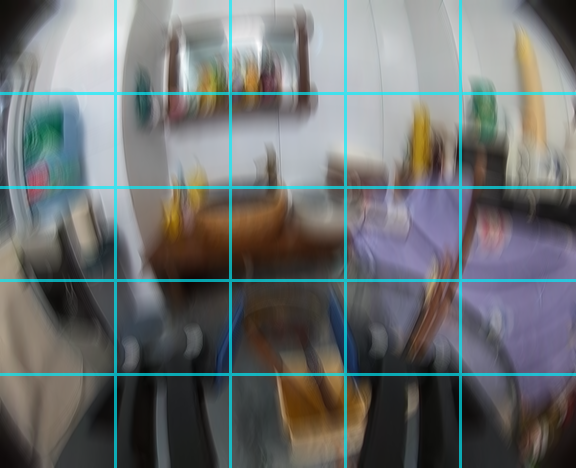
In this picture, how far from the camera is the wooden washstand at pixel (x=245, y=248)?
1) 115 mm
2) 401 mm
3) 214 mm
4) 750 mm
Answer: 4)
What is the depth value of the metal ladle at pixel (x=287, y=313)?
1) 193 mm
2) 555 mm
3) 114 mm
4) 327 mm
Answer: 3)
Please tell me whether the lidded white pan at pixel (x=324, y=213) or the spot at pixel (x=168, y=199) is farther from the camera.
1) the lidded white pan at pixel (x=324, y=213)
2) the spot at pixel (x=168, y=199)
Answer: 2)
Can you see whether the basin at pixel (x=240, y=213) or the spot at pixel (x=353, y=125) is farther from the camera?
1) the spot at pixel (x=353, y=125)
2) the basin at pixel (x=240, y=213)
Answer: 1)
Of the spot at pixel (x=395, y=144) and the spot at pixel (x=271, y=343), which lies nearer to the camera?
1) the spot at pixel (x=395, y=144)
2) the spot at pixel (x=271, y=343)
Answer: 2)
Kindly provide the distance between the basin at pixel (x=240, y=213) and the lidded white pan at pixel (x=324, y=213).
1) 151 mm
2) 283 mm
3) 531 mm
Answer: 2)
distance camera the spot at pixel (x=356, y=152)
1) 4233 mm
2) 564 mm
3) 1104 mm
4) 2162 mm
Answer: 3)
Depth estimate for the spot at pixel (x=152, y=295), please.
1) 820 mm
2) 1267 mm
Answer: 1)
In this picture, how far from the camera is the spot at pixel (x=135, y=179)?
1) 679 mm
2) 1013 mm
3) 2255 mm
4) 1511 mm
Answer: 1)
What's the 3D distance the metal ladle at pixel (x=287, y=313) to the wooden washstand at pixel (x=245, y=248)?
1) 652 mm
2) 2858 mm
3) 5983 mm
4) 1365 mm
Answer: 1)
